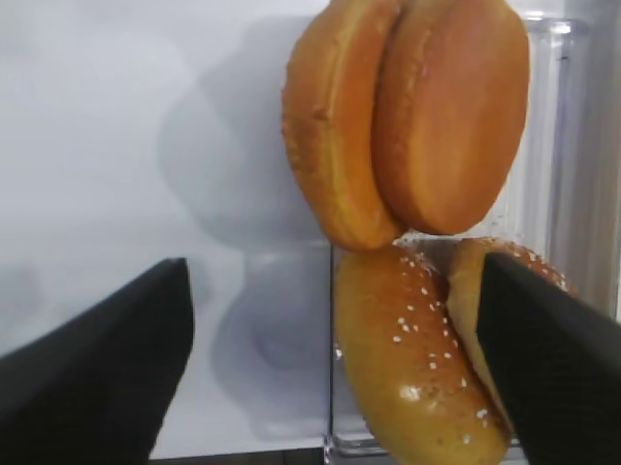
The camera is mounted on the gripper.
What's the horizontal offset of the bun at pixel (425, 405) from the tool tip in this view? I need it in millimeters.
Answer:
29 millimeters right
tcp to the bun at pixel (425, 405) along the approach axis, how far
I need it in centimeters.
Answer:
Approx. 2.3 centimeters
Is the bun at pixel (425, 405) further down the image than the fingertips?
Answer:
Yes
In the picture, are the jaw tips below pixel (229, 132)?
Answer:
Yes
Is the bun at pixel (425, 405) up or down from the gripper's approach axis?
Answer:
Down
